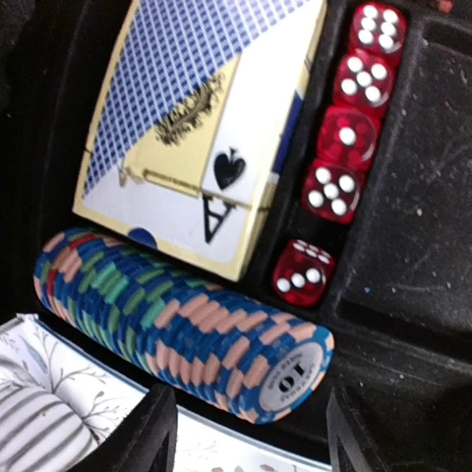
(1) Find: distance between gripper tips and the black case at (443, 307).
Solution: 2.8 in
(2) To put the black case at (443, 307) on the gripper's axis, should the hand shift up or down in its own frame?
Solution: up
